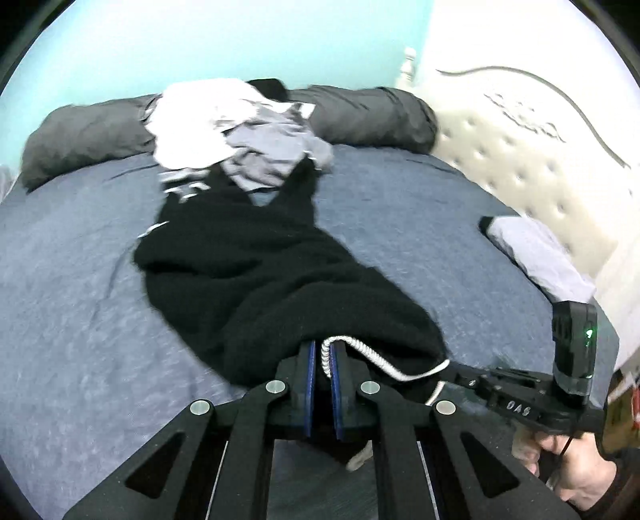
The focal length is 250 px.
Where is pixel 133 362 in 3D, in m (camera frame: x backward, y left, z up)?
(-0.192, 0.198, -0.096)

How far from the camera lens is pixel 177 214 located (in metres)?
0.27

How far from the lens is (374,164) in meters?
0.77

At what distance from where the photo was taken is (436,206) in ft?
2.01

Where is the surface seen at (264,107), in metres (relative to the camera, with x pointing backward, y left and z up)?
(-0.609, 0.168, 0.492)

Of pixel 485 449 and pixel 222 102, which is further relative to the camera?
pixel 222 102

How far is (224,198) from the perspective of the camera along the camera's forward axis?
0.31m

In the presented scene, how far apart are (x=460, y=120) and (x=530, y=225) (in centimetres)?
58.7

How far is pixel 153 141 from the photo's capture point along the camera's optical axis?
21.68 inches

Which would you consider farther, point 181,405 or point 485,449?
point 181,405

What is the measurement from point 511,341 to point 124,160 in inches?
41.23

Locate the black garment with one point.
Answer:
(260, 272)

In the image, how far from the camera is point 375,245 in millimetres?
435

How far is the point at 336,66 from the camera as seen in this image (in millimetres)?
862

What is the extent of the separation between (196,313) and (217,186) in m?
0.35

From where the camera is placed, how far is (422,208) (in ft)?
1.93

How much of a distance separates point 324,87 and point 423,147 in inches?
20.04

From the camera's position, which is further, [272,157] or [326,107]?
[326,107]
